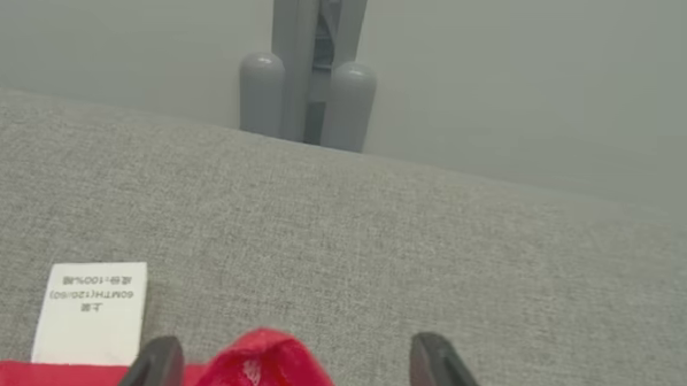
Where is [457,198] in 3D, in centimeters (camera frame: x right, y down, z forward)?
(3.9, 0.2, 20.6)

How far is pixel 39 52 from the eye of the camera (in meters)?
0.50

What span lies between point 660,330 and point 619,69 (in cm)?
34.0

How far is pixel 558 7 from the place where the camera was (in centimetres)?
43.6

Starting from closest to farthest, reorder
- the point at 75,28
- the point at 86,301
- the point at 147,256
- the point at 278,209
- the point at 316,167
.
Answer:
the point at 86,301 → the point at 147,256 → the point at 278,209 → the point at 316,167 → the point at 75,28

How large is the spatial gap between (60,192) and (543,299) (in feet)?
0.50

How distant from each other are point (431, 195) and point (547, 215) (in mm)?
40

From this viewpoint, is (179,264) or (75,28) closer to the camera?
(179,264)

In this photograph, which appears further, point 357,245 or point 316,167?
point 316,167

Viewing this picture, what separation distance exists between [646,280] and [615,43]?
31.3 centimetres

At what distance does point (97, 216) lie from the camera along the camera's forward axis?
171mm

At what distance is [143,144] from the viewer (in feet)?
0.67

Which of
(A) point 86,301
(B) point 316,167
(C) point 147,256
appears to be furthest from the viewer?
(B) point 316,167

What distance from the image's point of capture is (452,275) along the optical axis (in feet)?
0.57

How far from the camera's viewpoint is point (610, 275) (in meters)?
0.18

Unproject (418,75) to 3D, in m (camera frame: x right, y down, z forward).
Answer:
(0.056, -0.089, 0.474)

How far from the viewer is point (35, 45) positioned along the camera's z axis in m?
0.50

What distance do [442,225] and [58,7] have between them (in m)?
0.42

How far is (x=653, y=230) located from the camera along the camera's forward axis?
0.21 meters

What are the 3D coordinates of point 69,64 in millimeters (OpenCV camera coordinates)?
(-240, -112, 502)

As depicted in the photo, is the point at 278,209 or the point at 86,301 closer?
the point at 86,301

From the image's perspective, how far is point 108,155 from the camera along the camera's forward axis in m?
0.20

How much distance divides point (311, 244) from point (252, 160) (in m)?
0.05
